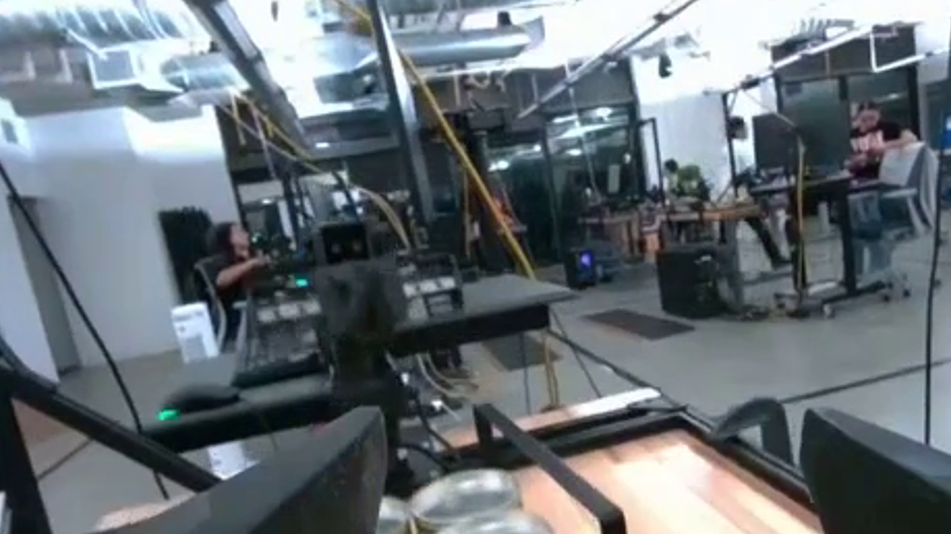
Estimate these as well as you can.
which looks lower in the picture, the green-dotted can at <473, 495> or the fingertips The green-dotted can at <473, 495> is lower in the picture.
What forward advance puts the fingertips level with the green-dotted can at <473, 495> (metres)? Approx. 0.240 metres.
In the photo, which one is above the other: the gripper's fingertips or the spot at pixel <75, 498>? The gripper's fingertips appear above the spot at pixel <75, 498> in the photo.
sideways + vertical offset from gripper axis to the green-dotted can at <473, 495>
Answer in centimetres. To center the green-dotted can at <473, 495> on the tool axis, the gripper moves 5.1 centimetres to the left and 18.4 centimetres down.
